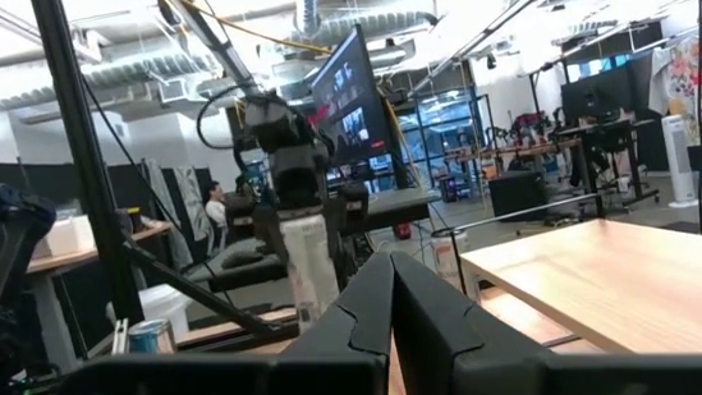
the surface at (91, 47) depth (from camera): 400 cm
closer to viewer the surface at (140, 61) vs the surface at (533, 122): the surface at (140, 61)
depth at the surface at (284, 7): 425 cm
the surface at (619, 193) depth (from camera): 458 cm
the surface at (611, 177) depth (from camera): 459 cm
estimated 3D distance, the surface at (284, 7) to the surface at (611, 177): 401 cm
